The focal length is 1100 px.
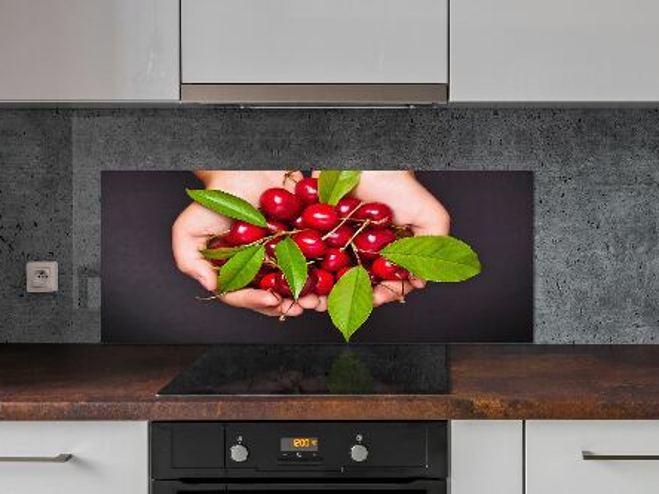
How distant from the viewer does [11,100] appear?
2.15m

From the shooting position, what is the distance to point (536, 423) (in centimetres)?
179

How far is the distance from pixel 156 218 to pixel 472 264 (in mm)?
706

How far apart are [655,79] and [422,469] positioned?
853mm

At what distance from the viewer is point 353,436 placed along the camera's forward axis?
1805 mm

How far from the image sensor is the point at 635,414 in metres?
1.75

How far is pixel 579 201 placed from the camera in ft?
7.83

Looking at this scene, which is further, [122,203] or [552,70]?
[122,203]

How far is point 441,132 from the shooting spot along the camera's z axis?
95.0 inches

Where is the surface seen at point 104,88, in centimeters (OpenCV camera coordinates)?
(-42, -30, 213)

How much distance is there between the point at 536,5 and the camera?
2042 mm

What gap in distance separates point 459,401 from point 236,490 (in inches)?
15.6

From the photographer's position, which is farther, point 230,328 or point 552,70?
point 230,328

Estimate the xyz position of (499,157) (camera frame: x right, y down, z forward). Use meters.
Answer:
(0.37, -0.20, 2.40)

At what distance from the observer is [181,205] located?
2.48 m

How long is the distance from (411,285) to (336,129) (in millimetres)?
383

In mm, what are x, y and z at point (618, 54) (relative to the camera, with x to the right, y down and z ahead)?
(543, -364, 2027)

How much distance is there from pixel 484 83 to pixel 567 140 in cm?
41

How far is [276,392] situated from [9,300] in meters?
0.92

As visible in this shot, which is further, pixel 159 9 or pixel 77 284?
pixel 77 284

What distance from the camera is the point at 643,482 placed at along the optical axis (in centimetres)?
177
